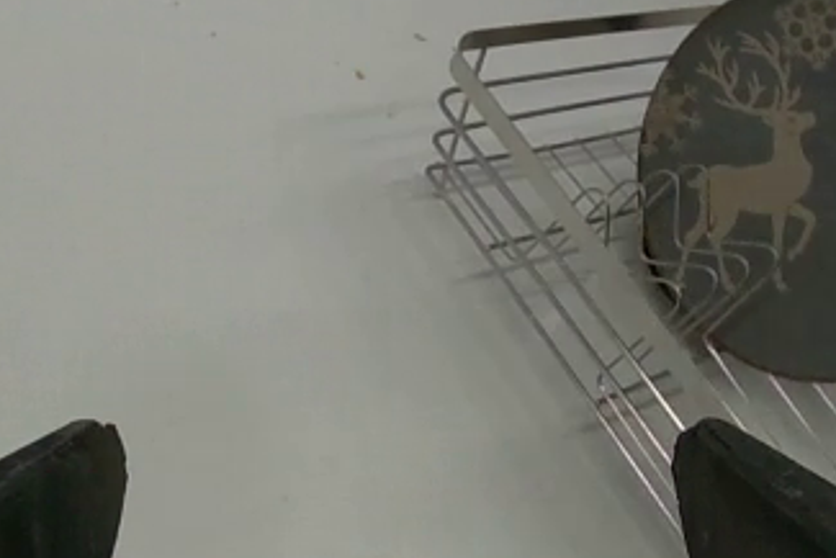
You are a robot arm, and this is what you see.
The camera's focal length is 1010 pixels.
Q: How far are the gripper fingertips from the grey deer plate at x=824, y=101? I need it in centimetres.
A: 44.7
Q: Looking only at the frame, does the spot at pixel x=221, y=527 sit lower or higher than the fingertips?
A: lower
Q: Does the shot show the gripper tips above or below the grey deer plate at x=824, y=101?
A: below
